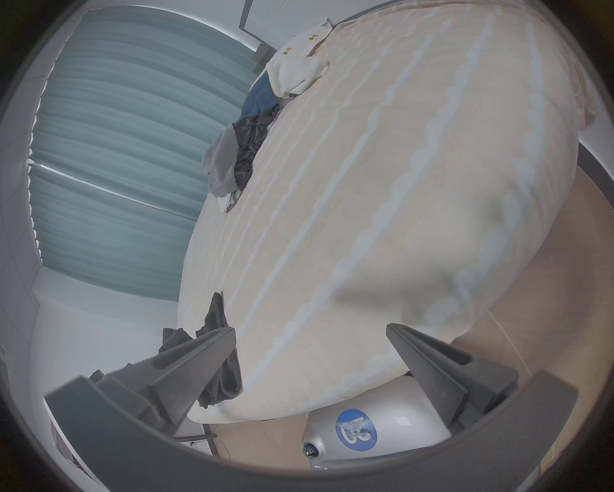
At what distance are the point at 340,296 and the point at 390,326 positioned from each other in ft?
0.18

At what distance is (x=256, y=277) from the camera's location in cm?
24.5

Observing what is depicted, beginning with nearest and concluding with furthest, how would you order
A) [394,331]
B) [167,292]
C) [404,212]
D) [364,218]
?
[394,331] < [404,212] < [364,218] < [167,292]

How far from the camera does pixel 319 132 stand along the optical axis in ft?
0.73

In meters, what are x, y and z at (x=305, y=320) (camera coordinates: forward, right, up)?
(0.155, -0.001, -0.072)

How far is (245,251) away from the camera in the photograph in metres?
0.30

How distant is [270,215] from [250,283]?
11.5 cm

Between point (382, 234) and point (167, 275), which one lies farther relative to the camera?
point (167, 275)

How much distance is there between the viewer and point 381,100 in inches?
5.73

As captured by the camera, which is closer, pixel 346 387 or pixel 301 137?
pixel 346 387

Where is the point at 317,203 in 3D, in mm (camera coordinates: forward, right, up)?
(184, 12, 48)

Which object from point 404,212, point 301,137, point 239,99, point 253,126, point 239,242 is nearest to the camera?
point 404,212

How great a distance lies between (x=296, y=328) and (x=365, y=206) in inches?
5.31

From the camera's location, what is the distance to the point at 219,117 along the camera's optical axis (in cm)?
113.7

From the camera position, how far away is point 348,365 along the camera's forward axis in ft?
0.38

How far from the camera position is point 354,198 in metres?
0.15

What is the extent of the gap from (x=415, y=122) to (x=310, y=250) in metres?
0.16

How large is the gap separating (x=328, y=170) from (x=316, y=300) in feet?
0.47

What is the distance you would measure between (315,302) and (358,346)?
5.6cm

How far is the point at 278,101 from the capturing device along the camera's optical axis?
39.1 centimetres

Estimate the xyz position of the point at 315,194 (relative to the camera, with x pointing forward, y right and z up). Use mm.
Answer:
(190, 11, 60)

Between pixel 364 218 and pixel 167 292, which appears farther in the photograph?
pixel 167 292

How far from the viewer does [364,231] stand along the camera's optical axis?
13.3 cm
